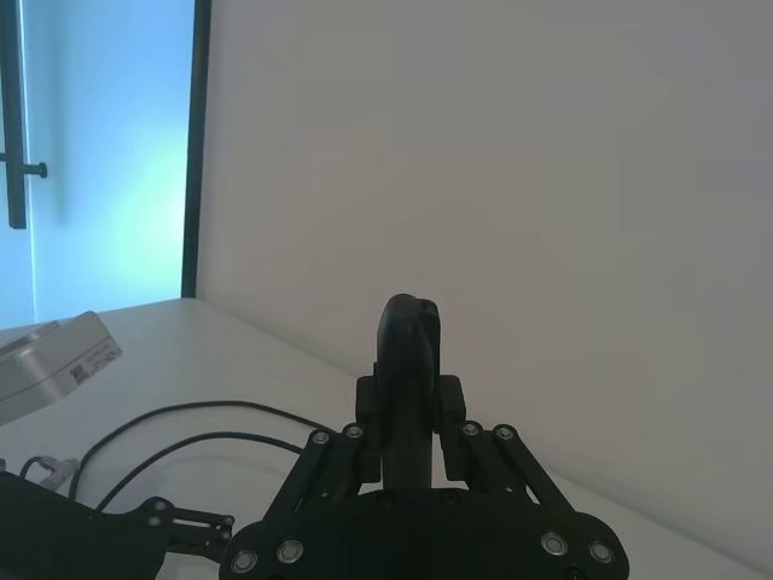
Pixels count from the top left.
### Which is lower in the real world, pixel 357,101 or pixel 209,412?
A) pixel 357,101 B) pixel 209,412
B

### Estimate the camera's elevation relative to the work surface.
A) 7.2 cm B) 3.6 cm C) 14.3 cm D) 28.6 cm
D

